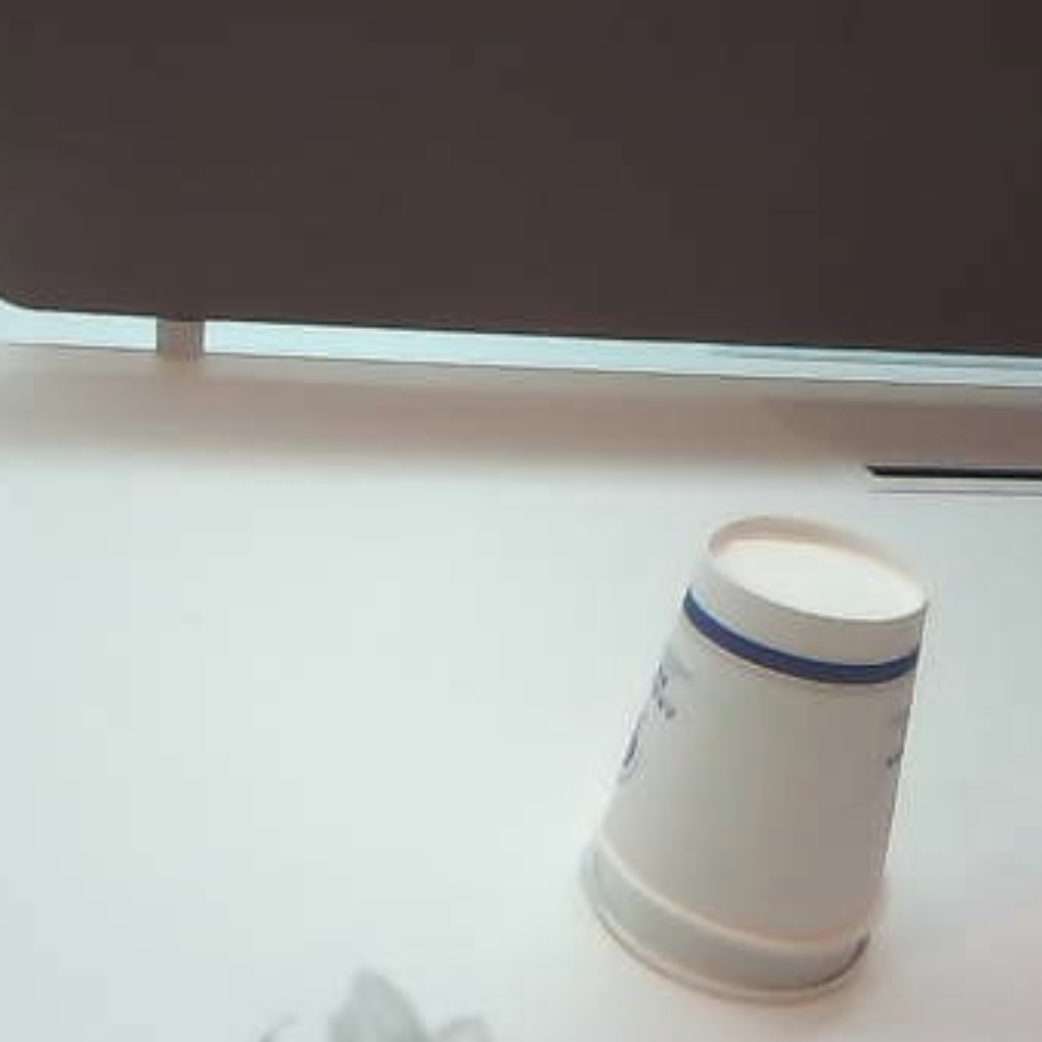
Query: Suppose the paper cup gets flicked horizontally so it crosses the whole picture before leaving. Does it go left or right?
(A) left (B) right
Result: (A)
Query: Pushing the paper cup from its left side in the image, would it travel toward the edge or the middle of the photo?
(A) the edge (B) the middle
Result: (A)
